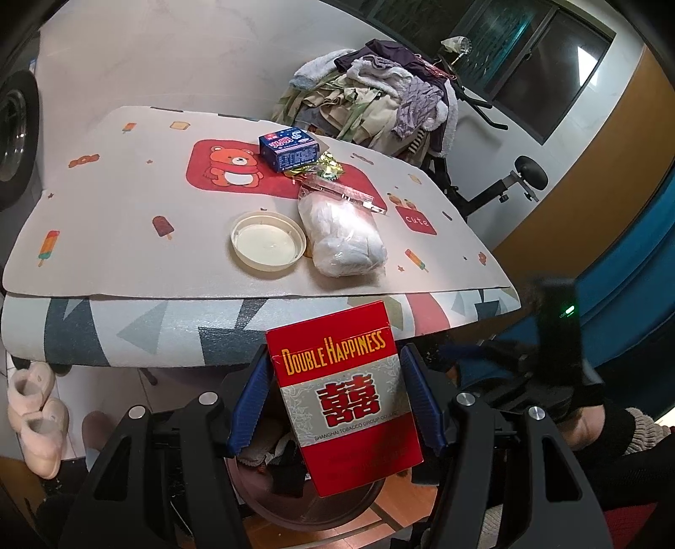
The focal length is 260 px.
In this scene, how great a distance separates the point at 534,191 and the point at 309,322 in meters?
1.457

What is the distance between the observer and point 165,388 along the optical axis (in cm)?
53.0

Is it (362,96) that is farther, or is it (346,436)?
(362,96)

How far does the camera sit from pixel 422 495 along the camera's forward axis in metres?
0.600

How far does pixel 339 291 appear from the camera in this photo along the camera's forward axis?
31.6 centimetres

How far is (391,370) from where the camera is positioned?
0.109 meters

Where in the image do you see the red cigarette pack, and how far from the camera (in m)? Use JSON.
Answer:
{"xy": [346, 406], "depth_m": 0.103}

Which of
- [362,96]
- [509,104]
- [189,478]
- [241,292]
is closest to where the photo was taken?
[189,478]

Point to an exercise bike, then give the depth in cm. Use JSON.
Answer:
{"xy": [498, 186], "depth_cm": 105.8}

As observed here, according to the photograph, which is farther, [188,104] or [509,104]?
[509,104]

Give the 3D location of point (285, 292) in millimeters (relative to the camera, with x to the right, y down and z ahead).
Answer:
(-54, 13, 281)

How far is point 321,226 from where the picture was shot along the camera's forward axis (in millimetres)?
297

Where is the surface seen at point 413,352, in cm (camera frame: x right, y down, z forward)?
(3.4, 3.2, 10.8)

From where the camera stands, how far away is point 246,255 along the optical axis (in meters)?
0.285

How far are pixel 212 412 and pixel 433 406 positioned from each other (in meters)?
0.073

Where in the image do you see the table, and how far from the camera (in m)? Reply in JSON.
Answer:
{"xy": [127, 237], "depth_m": 0.222}

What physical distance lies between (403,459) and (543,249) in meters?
0.997

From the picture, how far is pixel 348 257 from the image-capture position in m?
0.292

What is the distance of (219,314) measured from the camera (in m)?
0.232

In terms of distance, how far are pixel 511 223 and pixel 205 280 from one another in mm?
1572
